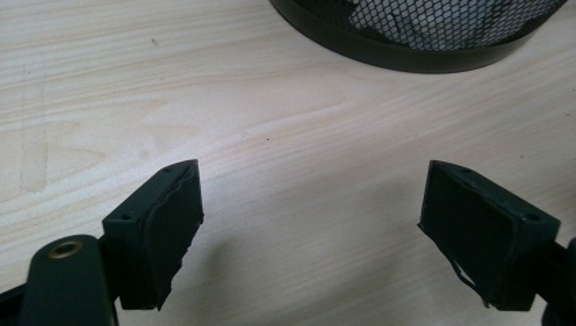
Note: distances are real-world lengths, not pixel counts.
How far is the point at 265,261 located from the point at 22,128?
128 millimetres

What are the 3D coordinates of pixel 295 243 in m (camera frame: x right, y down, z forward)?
(0.004, 0.033, 0.118)

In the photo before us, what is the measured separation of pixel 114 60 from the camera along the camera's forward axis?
0.16 m

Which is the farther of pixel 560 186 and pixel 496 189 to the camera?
pixel 560 186

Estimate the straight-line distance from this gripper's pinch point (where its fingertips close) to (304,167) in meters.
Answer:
0.02

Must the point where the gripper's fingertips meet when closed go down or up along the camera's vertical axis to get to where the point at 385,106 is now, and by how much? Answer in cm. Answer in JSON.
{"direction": "up", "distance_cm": 3.6}

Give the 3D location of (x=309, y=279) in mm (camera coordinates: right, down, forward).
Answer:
(9, 45, 112)

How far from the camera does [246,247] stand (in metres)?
0.12

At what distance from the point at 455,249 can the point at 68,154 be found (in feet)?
0.50

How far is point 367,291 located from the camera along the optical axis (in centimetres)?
11.1

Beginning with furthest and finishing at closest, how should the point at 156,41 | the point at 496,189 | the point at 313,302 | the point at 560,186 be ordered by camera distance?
the point at 156,41, the point at 560,186, the point at 313,302, the point at 496,189

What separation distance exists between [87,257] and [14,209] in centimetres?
9.3

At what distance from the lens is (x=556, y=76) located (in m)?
0.17

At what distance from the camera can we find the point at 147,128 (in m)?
0.14

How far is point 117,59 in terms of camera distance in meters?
0.16

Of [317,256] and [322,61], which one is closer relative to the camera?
[317,256]

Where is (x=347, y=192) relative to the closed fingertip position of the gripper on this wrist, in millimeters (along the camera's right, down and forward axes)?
(16, 7, 17)

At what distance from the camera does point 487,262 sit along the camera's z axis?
6.8 centimetres

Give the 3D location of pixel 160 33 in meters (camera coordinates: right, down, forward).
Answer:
(-0.073, -0.075, 0.170)

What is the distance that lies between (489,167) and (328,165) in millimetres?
78

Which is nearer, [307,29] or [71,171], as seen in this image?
[71,171]

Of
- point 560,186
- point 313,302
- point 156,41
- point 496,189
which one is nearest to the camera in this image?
point 496,189

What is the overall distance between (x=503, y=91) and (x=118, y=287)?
19.8cm

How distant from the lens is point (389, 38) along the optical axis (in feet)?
0.48

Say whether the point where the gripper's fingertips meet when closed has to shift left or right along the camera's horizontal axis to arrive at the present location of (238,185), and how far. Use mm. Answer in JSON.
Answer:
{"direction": "left", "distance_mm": 32}

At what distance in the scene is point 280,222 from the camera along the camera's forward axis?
12.2cm
